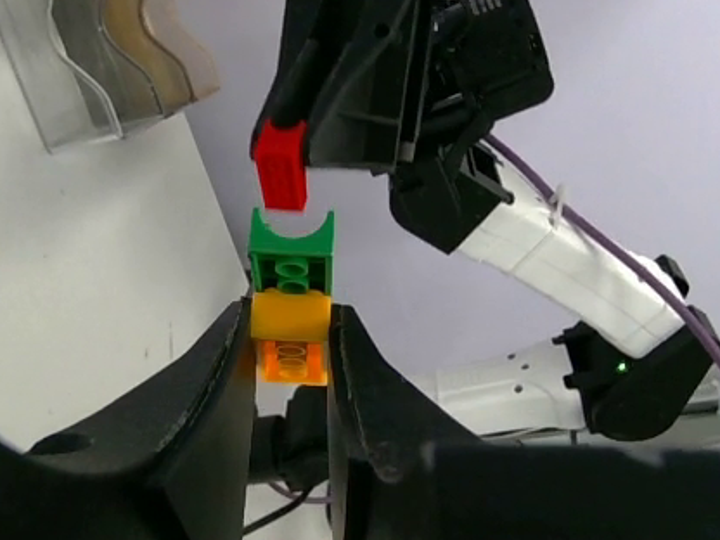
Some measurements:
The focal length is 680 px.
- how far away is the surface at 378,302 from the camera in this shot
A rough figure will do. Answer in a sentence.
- The distance between the lens and the surface at 378,302 is 90 centimetres.
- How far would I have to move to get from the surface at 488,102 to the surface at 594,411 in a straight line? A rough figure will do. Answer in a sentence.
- The distance separating the surface at 488,102 and the surface at 594,411 is roughly 27 centimetres.
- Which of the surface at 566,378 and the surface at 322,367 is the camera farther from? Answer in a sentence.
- Of the two, the surface at 566,378 and the surface at 322,367, the farther is the surface at 566,378.
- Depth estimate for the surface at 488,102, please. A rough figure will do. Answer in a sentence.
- The surface at 488,102 has a depth from the camera of 41 centimetres.
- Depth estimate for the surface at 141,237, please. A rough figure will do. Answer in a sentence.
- Relative to the camera, the surface at 141,237 sits at a depth of 59 centimetres.
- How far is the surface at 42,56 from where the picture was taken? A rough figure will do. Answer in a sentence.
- The camera is separated from the surface at 42,56 by 49 centimetres.
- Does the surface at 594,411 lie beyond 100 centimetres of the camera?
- No.
